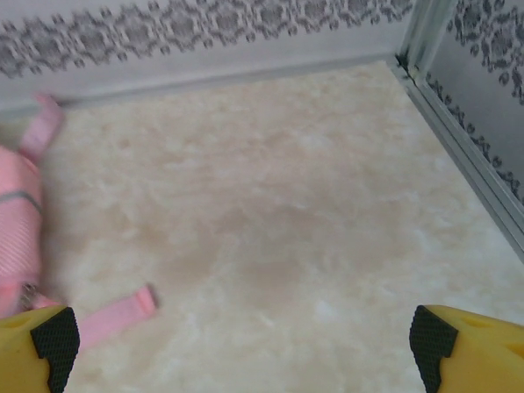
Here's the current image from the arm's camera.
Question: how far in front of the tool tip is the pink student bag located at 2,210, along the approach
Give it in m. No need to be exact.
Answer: 0.20 metres

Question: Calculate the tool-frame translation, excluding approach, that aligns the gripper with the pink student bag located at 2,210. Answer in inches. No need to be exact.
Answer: 8 inches to the left, 3 inches down

